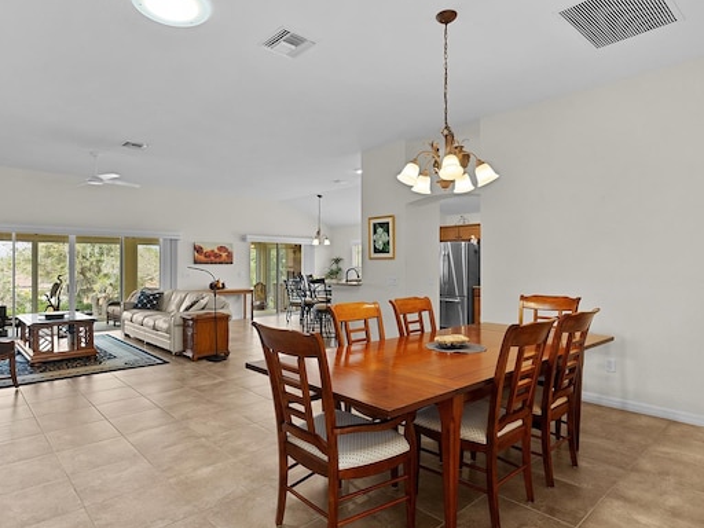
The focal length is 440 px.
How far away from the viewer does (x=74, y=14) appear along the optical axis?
2.66 m

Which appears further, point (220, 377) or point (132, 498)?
point (220, 377)

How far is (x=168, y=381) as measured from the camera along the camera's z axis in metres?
4.57

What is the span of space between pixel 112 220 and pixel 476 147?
659 cm

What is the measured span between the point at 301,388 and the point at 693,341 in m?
3.35

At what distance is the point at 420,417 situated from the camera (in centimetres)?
228

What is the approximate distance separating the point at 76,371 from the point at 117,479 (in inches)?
118

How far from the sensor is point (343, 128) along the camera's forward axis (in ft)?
16.5

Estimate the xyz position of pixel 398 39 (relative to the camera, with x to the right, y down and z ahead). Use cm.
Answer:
(31, -155, 308)

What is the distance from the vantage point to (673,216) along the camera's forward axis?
142 inches

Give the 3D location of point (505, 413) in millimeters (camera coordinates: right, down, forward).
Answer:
(741, 726, 2162)

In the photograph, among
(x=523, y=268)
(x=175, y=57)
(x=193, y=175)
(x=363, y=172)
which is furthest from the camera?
(x=193, y=175)

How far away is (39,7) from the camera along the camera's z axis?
258cm

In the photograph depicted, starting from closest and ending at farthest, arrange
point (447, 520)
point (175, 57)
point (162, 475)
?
1. point (447, 520)
2. point (162, 475)
3. point (175, 57)

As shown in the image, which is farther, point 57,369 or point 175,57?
point 57,369

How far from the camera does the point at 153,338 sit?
20.5 feet

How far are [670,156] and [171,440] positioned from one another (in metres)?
4.38

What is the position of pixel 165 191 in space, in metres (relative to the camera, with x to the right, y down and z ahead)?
(-3.76, -1.45, 8.71)

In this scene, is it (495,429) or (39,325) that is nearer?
(495,429)

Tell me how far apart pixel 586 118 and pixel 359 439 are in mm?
3572

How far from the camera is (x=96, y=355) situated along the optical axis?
18.7ft

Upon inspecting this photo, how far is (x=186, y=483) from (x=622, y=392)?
355cm

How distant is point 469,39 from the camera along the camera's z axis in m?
3.11
